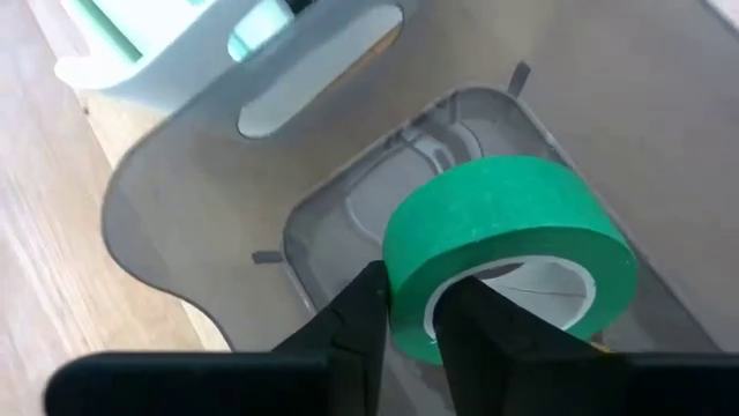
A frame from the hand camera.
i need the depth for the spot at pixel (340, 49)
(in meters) 0.114
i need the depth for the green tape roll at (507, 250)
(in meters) 0.079
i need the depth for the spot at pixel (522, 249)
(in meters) 0.079
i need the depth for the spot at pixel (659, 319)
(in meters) 0.137
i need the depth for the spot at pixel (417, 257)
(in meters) 0.082
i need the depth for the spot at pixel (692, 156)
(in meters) 0.141
